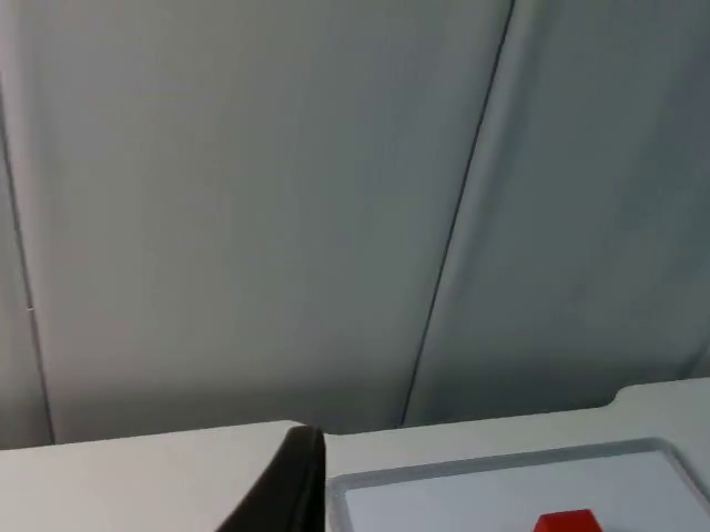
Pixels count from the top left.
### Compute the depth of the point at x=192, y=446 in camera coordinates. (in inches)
27.0 inches.

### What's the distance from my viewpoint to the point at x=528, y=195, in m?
0.659 meters.

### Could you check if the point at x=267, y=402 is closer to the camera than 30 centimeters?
No.

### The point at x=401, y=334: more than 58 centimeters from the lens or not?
Yes.

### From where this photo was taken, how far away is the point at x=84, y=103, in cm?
51.8 centimeters.

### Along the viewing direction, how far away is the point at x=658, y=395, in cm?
84.3 centimeters.

